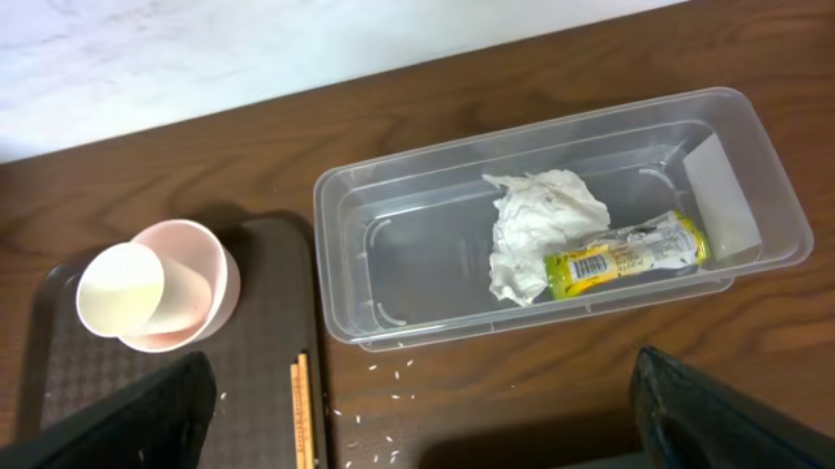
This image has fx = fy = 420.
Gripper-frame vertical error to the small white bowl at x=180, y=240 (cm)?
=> 10.2 centimeters down
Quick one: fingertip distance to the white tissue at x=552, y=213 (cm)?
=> 29.8 centimeters
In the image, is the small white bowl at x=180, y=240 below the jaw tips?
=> no
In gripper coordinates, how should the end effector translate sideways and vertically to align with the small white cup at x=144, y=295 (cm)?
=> 21.8 centimeters left and 11.5 centimeters down
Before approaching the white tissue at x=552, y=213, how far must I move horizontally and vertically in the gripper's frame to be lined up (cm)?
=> 11.7 centimeters right and 6.4 centimeters down
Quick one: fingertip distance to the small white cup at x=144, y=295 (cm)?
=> 32.6 centimeters
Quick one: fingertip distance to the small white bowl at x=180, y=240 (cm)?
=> 37.8 centimeters
